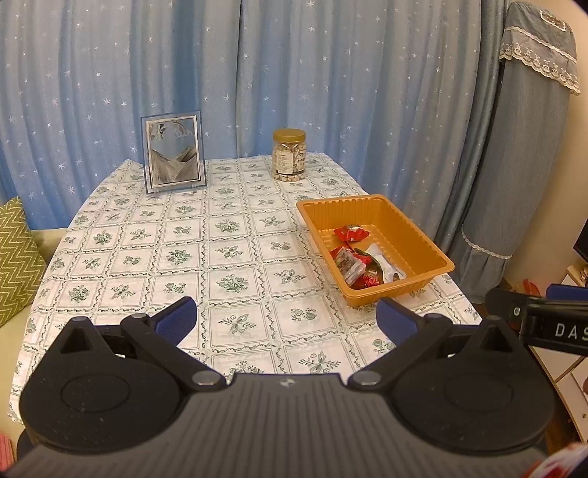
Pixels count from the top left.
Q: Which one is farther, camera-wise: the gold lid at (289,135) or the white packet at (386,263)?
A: the gold lid
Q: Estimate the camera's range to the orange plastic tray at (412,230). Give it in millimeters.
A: 498 millimeters
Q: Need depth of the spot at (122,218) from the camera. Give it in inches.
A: 23.5 inches
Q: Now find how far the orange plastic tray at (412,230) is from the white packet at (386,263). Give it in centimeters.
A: 9.4 centimeters
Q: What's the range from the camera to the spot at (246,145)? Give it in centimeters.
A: 96.4 centimeters
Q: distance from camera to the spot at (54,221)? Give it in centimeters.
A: 93.4 centimeters
